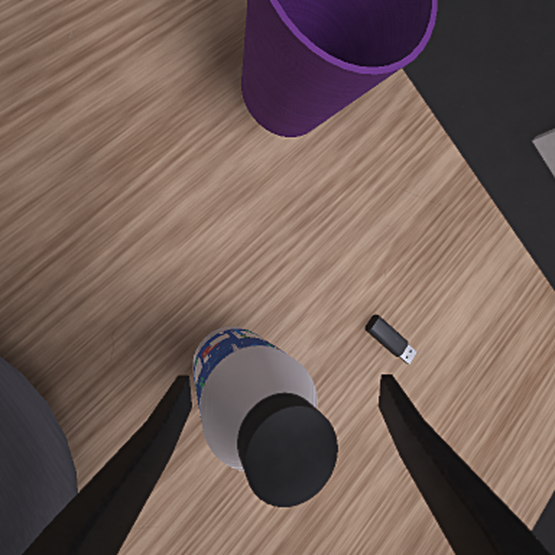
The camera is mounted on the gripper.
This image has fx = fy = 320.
If I wanted my jaws lined up with the cup, how far would I slide sideways? Measure in cm.
right by 1.4 cm
What's the depth of the bottle in this frame?
A: 9.6 cm
B: 13.8 cm
C: 28.9 cm
D: 20.0 cm
A
What lateral correction lines the TCP up with the bottle? Measure in cm.
left by 0.5 cm
Lateral offset direction of the plug relative to the TCP: left or right?
A: left
B: right
B
Find the distance between the plug and the camera.
A: 15.5 cm
B: 24.1 cm
C: 9.9 cm
B
Robot: what's my move to pixel column 127, row 54 in my own frame, on all axes?
A: right by 9.6 cm / up by 15.3 cm / forward by 12.1 cm
B: right by 9.6 cm / down by 15.3 cm / forward by 12.1 cm
C: left by 9.6 cm / up by 15.3 cm / forward by 12.1 cm
D: left by 9.6 cm / down by 15.3 cm / forward by 12.1 cm
C
